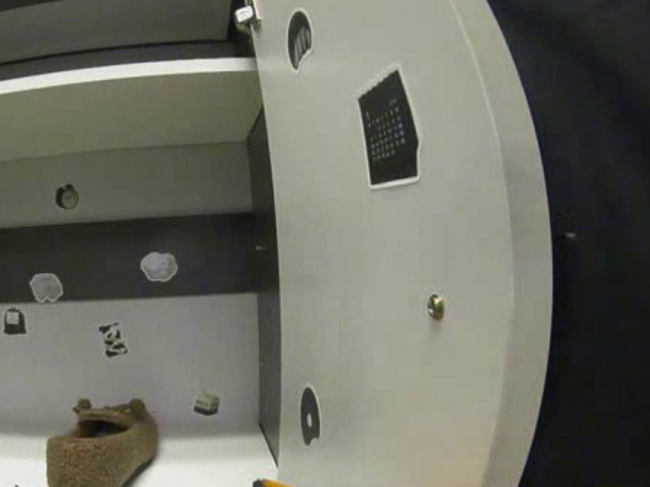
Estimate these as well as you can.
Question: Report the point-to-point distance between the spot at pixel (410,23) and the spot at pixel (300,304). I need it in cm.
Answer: They're about 21.7cm apart.

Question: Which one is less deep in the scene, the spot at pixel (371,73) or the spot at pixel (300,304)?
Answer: That would be the spot at pixel (371,73).

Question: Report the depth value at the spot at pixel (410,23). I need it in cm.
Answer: Somewhere near 14.2cm.

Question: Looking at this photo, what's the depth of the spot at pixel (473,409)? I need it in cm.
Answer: Roughly 12.5cm.

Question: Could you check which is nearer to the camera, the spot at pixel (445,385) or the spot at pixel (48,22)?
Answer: The spot at pixel (445,385) is nearer the lens.

